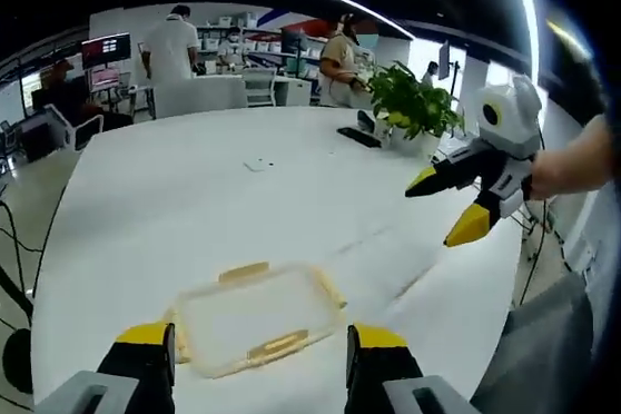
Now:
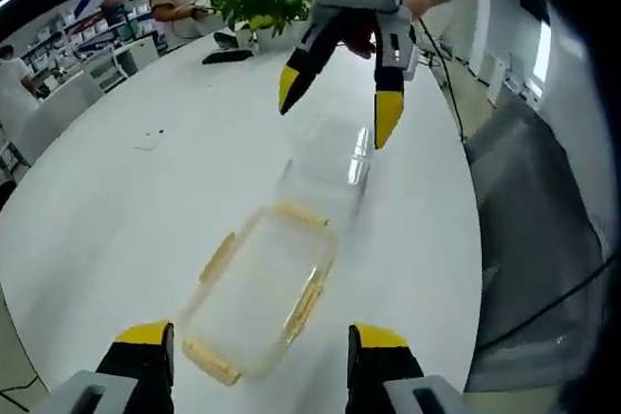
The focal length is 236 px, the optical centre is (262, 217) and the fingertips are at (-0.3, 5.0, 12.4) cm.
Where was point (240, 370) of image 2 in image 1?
[192, 358]
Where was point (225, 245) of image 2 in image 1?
[255, 267]
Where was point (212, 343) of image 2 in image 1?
[189, 330]
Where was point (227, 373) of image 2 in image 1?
[180, 351]
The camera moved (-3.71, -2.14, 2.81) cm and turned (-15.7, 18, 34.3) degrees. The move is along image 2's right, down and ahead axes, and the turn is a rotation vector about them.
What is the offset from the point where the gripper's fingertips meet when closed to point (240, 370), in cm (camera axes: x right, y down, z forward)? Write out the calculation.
In image 1: (192, 358)
Lens distortion: too large to triangulate
Depth by eye ≈ 18.7 cm
Right of the camera ≈ -2.0 cm
Down from the camera ≈ 14.2 cm
Offset = (right, down, depth) − fingertips = (-2.0, 14.2, 18.7) − (-0.3, 5.0, 12.4) = (-1.7, 9.2, 6.3) cm
Is that point where the fingertips would close? no
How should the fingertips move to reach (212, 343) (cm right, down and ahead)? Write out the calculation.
In image 1: (189, 330)
Lens distortion: too large to triangulate
Depth by eye ≈ 20.4 cm
Right of the camera ≈ -4.9 cm
Down from the camera ≈ 12.3 cm
Offset = (right, down, depth) − fingertips = (-4.9, 12.3, 20.4) − (-0.3, 5.0, 12.4) = (-4.6, 7.3, 8.0) cm
Is that point where the fingertips would close? no
